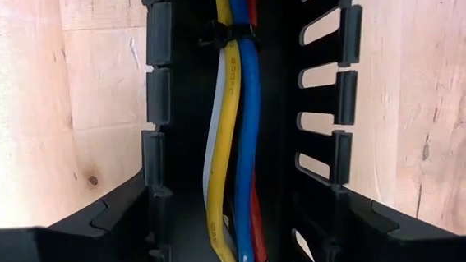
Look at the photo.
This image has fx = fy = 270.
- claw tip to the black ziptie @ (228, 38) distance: 56 millimeters
